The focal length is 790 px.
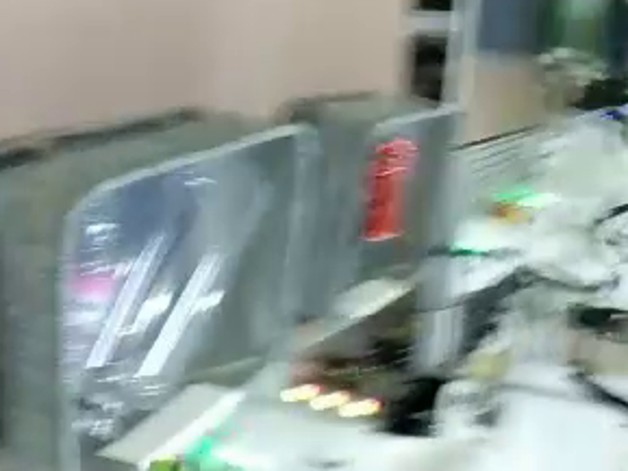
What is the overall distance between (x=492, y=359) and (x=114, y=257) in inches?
75.62

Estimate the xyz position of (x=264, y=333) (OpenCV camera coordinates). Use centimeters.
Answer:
(-4.5, 8.8, 70.5)

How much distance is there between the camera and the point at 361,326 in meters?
2.240

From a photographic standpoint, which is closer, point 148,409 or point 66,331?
point 66,331

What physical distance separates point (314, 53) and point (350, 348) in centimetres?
149.0

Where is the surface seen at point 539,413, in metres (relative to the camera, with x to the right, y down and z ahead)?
(0.598, 0.469, 1.991)

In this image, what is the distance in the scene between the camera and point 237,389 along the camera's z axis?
2.152ft

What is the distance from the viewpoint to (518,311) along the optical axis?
2572 millimetres

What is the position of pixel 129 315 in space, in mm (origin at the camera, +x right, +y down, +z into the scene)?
(-150, 64, 626)

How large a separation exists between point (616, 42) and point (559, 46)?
111.8 centimetres

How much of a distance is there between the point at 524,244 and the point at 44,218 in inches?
72.63

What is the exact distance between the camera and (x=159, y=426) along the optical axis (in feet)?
1.950

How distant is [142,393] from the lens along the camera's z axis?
24.77 inches

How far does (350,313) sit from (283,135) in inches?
11.98

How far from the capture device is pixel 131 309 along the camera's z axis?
2.063ft

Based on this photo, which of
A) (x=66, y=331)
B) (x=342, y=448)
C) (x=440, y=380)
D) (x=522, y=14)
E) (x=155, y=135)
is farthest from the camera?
(x=440, y=380)

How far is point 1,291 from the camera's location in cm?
43.8

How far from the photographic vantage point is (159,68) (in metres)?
0.612

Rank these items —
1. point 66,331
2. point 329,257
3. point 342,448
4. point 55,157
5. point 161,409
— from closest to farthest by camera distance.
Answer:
point 66,331, point 55,157, point 161,409, point 329,257, point 342,448

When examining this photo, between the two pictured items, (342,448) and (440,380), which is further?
(440,380)

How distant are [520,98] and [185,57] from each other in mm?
1919

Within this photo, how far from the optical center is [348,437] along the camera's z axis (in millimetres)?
1034

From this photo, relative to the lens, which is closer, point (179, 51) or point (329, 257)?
point (179, 51)
